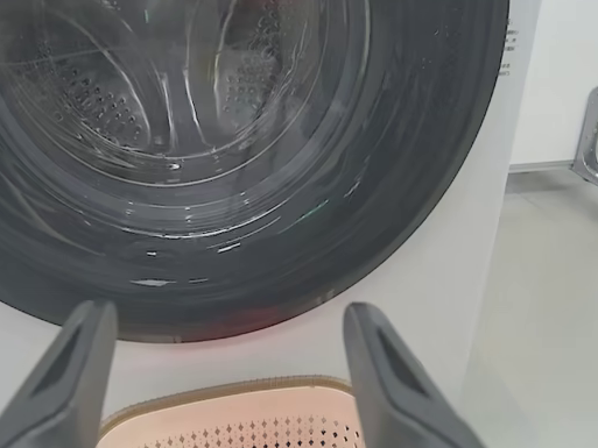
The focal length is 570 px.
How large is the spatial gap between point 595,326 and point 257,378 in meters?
0.56

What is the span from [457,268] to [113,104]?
35.2cm

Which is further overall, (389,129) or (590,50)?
(590,50)

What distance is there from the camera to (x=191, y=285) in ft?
1.50

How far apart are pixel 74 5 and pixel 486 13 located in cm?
29.1

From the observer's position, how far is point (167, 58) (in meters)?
0.45

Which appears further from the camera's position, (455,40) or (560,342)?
(560,342)

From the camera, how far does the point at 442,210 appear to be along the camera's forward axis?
0.53 meters

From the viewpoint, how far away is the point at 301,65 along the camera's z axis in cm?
46.7

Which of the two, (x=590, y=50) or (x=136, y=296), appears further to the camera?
(x=590, y=50)

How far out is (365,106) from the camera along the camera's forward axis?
460 millimetres

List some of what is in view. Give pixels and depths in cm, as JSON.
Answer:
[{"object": "door", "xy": [147, 72], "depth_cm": 45.0}]

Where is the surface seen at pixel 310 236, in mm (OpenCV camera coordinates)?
(9, 12, 466)

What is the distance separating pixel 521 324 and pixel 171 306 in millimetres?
608

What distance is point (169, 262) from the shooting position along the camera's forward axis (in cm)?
45.7

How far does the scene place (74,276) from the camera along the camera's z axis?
1.417 ft

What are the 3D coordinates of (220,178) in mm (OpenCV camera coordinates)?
(-69, -38, 499)

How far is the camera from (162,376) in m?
0.54
